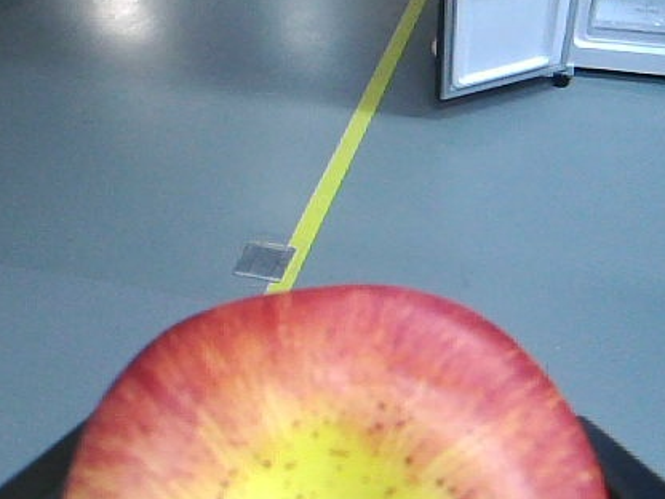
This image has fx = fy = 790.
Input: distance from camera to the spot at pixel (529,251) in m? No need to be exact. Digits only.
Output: 1.8
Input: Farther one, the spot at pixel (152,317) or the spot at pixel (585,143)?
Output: spot at pixel (585,143)
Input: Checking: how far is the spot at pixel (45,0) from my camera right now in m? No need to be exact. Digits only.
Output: 2.9
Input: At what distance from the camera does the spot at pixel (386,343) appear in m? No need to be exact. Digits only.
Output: 0.1
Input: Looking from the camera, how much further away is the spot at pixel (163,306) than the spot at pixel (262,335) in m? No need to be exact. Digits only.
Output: 1.7
